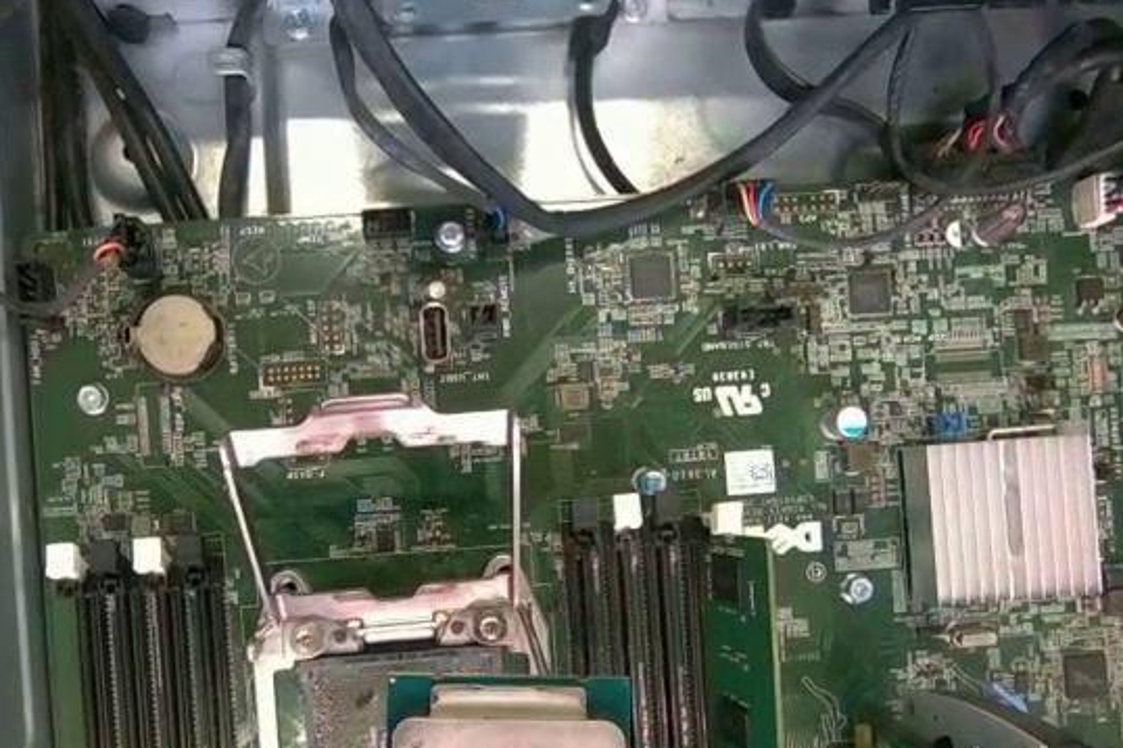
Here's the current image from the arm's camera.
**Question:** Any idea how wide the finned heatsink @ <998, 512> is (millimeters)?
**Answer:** Around 46 millimeters, I'd say.

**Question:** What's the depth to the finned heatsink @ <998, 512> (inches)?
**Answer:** Maybe 8.2 inches.

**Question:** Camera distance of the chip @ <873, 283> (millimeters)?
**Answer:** About 218 millimeters.

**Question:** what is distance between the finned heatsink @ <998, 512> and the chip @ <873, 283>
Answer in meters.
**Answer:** Best guess: 0.067 meters.

